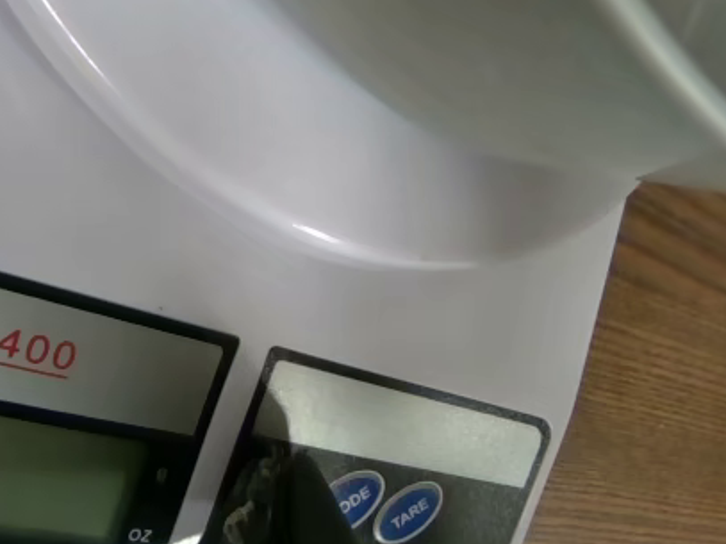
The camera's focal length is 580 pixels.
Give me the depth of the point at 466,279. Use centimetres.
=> 11.4
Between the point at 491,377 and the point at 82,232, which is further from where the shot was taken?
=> point at 491,377
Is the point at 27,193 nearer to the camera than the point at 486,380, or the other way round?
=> point at 27,193
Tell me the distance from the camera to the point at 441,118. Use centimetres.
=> 10.4
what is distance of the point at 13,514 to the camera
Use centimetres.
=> 7.8
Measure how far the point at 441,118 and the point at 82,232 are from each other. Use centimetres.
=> 6.3
